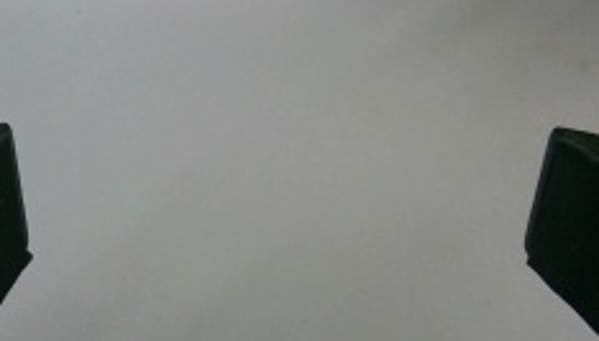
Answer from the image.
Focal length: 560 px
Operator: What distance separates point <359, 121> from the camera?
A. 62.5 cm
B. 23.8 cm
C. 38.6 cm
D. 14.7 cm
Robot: B. 23.8 cm
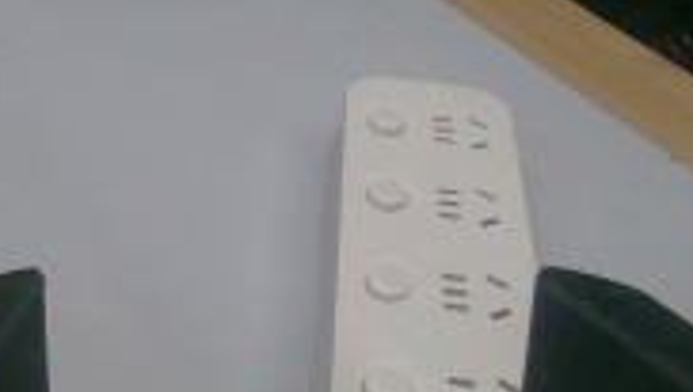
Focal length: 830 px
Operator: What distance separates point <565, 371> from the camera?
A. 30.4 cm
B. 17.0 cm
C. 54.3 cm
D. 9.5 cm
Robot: D. 9.5 cm
